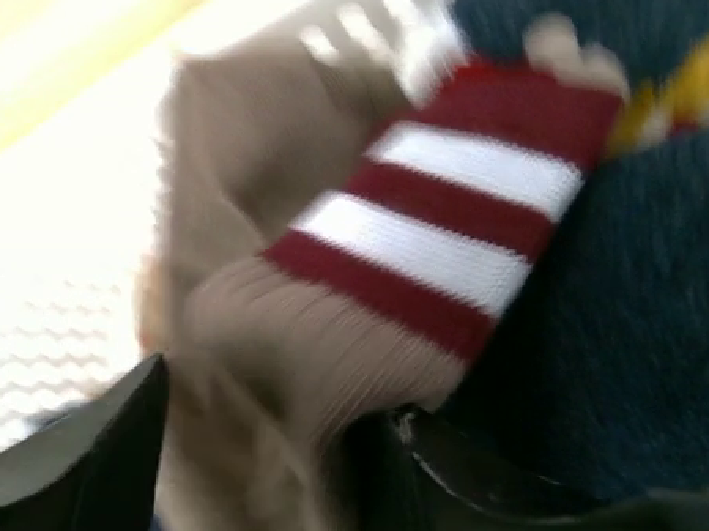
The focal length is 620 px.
- If this photo were mirrored side-to-side, on which side of centre would the white lattice basket @ (41,353) be: left or right?
- Right.
- If you cut the photo in half but wanted to keep the part of the white lattice basket @ (41,353), which half would you throw away, right or left?
- Right.
